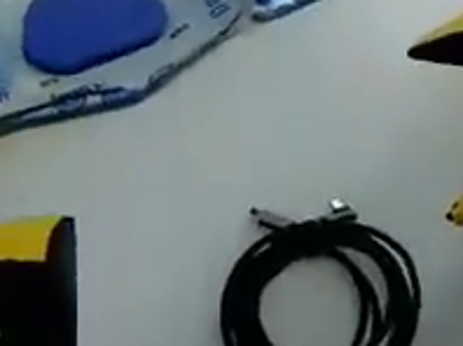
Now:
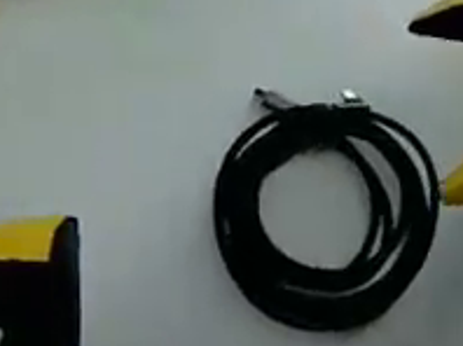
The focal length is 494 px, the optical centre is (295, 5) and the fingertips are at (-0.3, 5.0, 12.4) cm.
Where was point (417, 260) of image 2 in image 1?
out of view
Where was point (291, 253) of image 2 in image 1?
out of view
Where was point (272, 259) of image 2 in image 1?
out of view
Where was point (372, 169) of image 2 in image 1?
[361, 270]
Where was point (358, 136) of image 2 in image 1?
[347, 245]
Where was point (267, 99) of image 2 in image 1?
[263, 217]
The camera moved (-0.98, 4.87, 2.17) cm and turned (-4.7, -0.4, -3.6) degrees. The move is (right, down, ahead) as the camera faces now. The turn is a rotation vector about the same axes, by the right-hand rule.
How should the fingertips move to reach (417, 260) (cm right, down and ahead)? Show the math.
Same point in image 1: out of view, so can't triangulate
Estimated depth ≈ 20.3 cm
Right of the camera ≈ 5.7 cm
Down from the camera ≈ 11.9 cm
From the fingertips = (right, down, depth) − fingertips = (5.7, 11.9, 20.3) − (-0.3, 5.0, 12.4) = (6.0, 6.9, 7.9) cm
Between the fingers? no
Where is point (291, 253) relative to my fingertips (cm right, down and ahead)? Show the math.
Same point in image 1: out of view, so can't triangulate
Estimated depth ≈ 19.8 cm
Right of the camera ≈ -0.2 cm
Down from the camera ≈ 10.9 cm
From the fingertips = (right, down, depth) − fingertips = (-0.2, 10.9, 19.8) − (-0.3, 5.0, 12.4) = (0.1, 5.9, 7.4) cm
Between the fingers? no
